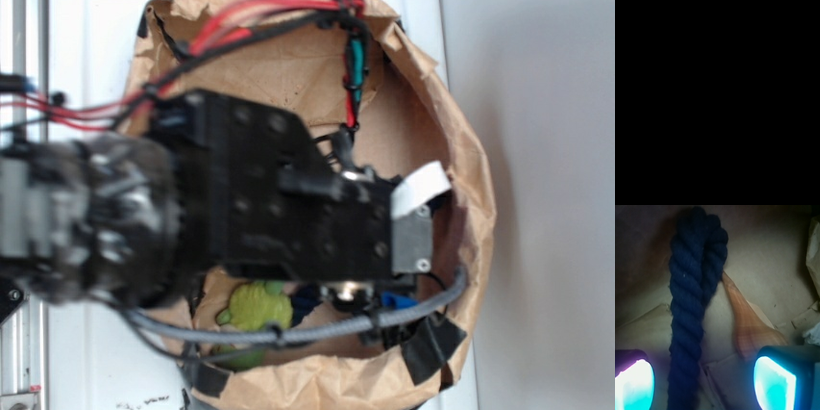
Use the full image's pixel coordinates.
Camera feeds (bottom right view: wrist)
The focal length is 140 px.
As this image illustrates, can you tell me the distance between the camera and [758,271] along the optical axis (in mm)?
112

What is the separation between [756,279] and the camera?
0.365ft

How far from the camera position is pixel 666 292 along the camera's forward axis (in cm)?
9.8

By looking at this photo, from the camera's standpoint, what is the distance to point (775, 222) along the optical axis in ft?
0.367

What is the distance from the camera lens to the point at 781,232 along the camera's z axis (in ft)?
0.372

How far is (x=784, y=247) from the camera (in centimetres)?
11.4

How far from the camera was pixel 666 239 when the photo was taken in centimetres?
9.6

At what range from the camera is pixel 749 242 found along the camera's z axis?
0.110 meters

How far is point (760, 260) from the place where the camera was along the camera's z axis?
112mm
